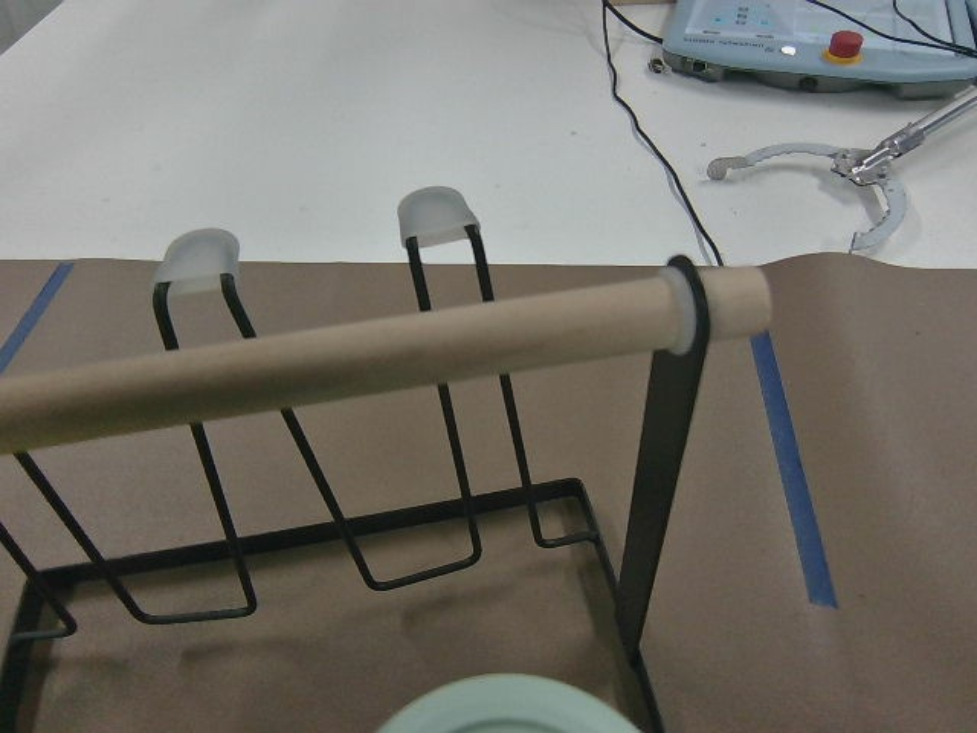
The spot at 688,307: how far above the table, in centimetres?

17.4 cm

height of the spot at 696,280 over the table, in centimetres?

17.7 cm

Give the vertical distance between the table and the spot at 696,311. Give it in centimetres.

17.4 cm

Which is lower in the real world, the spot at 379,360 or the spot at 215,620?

the spot at 215,620

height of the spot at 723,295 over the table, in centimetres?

17.4 cm

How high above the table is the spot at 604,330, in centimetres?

17.1 cm

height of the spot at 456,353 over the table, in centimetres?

17.0 cm

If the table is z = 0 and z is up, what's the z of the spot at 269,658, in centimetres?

0.0 cm

